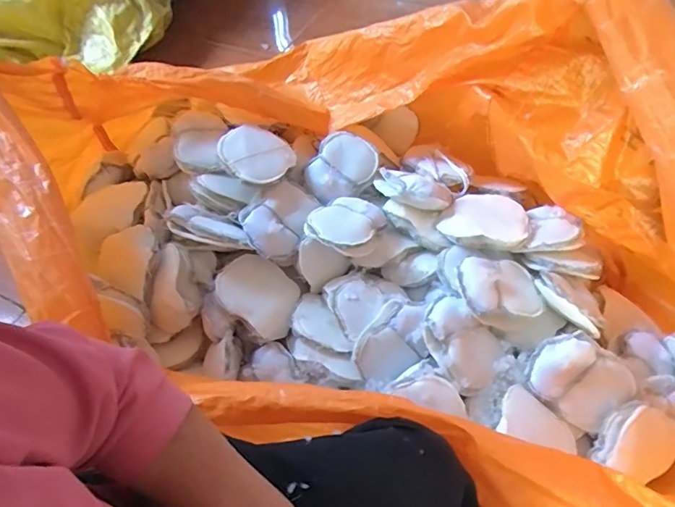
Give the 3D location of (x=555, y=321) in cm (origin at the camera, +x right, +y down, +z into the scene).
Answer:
(43.0, 13.5, 89.4)

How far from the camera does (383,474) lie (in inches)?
17.03

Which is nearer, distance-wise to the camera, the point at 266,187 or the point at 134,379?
the point at 134,379

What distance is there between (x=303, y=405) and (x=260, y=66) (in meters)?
0.877

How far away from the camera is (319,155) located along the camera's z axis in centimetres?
103.4

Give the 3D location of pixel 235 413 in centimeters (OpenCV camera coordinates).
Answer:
(-13.6, 21.3, 60.5)

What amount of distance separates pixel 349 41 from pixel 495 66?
0.338 m

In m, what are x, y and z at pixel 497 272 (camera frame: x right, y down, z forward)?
(0.297, 0.036, 0.841)

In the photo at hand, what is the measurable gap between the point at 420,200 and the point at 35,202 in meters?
0.671

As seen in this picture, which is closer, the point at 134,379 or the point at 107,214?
the point at 134,379

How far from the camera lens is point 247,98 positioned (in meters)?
1.010

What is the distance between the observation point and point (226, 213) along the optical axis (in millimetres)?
933

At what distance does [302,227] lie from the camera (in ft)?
3.125

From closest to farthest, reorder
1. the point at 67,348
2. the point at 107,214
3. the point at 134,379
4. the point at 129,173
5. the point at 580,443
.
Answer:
the point at 67,348 < the point at 134,379 < the point at 580,443 < the point at 107,214 < the point at 129,173

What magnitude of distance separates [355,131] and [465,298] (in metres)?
0.490

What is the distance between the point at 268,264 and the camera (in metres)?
0.958

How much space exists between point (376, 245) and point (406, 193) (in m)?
0.130

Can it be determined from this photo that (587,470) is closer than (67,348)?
No

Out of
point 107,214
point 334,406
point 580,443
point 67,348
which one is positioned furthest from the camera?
point 107,214

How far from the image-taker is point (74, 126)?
91.7 cm

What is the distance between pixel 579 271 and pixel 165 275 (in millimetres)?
799

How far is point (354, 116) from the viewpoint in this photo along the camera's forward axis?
105.8 centimetres

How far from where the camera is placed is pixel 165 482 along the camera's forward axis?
35.1 cm
